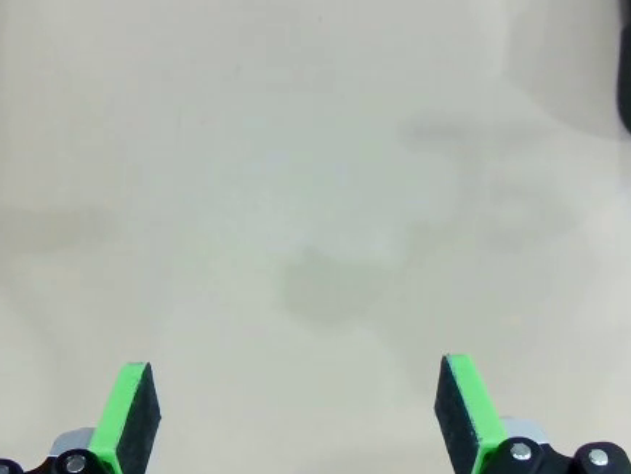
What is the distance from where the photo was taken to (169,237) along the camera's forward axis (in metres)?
0.332

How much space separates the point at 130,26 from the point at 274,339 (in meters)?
0.226

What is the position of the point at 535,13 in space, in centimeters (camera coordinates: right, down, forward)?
(14.4, -14.3, 30.2)

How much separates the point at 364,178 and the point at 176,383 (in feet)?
0.613

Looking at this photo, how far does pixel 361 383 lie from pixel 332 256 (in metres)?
0.087

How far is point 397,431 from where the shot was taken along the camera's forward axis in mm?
345

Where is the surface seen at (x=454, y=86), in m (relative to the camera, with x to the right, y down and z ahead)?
(0.087, -0.092, 0.312)

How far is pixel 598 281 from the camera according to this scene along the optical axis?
1.066ft

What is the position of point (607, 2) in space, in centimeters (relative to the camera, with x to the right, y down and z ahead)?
(20.1, -15.7, 29.8)

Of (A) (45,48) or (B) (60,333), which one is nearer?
(A) (45,48)

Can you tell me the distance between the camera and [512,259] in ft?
1.067

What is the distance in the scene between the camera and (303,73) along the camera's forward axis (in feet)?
1.031

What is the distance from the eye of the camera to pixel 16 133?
327mm

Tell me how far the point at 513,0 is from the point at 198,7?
0.204 m

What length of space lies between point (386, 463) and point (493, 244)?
16.8 centimetres

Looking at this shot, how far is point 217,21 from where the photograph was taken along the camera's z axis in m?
0.311

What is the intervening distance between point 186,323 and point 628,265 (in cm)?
30.4

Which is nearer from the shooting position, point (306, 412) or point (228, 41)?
point (228, 41)

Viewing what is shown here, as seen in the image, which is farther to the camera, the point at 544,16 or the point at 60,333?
the point at 60,333

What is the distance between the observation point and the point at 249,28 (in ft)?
1.021

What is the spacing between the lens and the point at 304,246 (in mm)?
329
